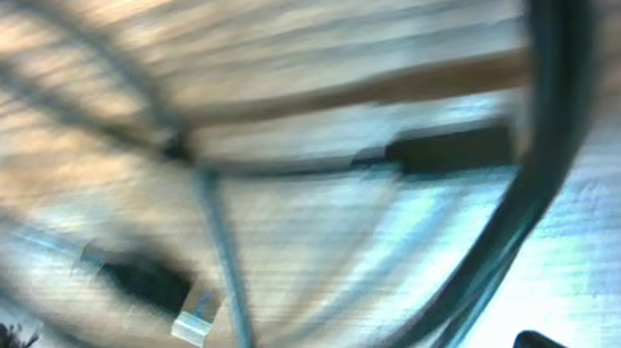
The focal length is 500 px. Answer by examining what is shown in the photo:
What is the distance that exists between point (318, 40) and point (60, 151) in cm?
8.3

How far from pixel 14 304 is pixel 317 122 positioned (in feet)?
0.549

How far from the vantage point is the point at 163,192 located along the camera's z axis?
134 millimetres

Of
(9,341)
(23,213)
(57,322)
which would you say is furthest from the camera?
(57,322)

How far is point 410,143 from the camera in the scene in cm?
10.6

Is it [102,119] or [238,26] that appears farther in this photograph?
[102,119]

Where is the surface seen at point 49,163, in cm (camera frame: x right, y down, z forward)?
(-7.6, -0.3, 13.8)

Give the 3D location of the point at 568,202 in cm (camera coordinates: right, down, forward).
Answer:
(5.3, 0.6, 10.6)

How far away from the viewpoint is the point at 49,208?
5.94 inches

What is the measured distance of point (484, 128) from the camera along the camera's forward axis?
10.1 cm

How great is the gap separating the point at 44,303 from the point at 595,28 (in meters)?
0.200

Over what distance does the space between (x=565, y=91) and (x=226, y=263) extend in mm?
98

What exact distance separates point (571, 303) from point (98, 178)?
0.417ft

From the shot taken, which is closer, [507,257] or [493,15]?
[493,15]

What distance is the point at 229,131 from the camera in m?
0.115

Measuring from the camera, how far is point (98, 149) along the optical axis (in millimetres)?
130

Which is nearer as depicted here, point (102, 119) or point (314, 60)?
point (314, 60)

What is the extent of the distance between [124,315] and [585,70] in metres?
0.164

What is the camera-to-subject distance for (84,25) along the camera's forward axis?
0.107m

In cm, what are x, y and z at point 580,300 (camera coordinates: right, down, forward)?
(6.3, 3.0, 12.1)

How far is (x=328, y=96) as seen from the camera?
10.4 cm

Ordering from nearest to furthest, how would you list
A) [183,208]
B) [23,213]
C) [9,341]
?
[9,341] < [183,208] < [23,213]

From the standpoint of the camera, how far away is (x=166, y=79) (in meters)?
0.111
